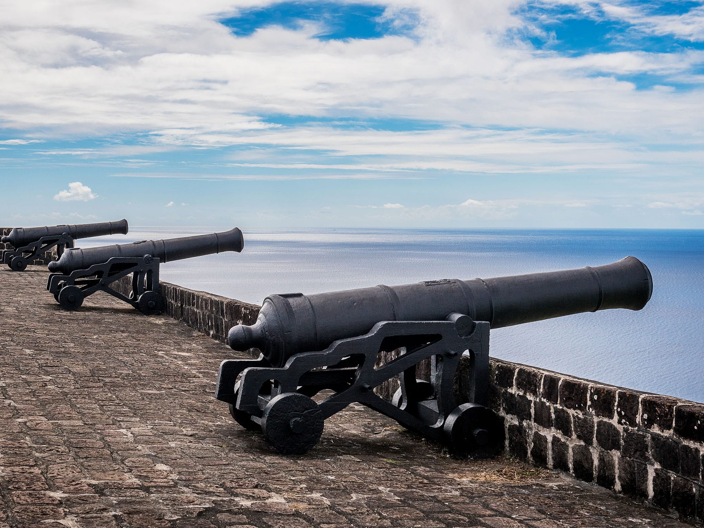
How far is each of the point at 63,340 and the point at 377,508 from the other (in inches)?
266

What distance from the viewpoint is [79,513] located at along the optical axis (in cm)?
375

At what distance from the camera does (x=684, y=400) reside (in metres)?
4.41

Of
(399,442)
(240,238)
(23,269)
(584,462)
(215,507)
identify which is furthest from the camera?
(23,269)

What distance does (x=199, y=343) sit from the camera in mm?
10583

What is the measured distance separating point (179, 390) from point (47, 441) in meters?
2.22

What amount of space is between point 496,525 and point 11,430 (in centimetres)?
320

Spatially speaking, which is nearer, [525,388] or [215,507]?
[215,507]

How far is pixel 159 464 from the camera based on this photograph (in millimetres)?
4713

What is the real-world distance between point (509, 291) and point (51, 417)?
336 centimetres

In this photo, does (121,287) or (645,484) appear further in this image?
(121,287)

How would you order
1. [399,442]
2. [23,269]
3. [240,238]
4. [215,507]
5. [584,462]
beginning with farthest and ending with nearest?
[23,269] → [240,238] → [399,442] → [584,462] → [215,507]

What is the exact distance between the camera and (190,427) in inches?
229

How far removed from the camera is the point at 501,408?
5.53m

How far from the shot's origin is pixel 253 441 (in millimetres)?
5472

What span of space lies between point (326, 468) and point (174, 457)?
2.97 ft

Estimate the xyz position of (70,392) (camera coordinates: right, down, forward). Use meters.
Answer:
(-2.30, 1.05, 6.73)

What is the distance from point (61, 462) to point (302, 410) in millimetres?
1430

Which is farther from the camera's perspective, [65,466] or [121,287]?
[121,287]

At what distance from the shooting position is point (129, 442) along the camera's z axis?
520 centimetres

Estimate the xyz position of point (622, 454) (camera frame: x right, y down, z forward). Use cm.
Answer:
(149, 105, 455)

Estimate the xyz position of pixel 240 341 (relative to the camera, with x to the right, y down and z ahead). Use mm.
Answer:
(-706, 491, 5214)

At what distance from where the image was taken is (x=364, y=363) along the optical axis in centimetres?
527
